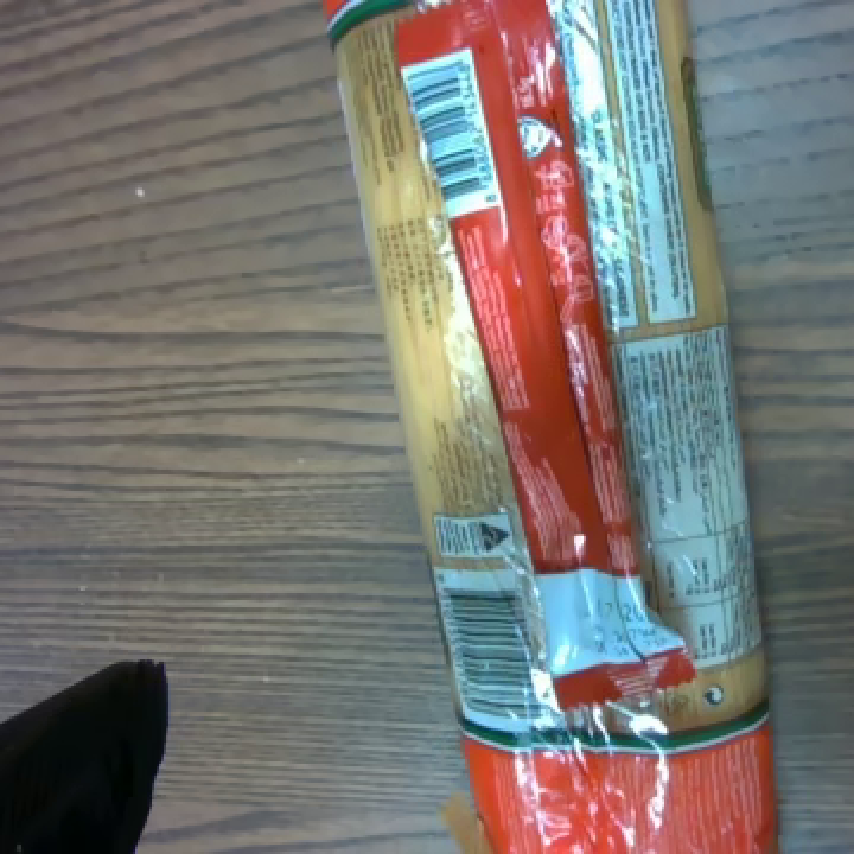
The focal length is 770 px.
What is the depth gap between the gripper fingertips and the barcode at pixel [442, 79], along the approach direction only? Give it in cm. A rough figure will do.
10 centimetres
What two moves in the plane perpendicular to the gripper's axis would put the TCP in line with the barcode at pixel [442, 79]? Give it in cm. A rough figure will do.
Left 2 centimetres / up 7 centimetres
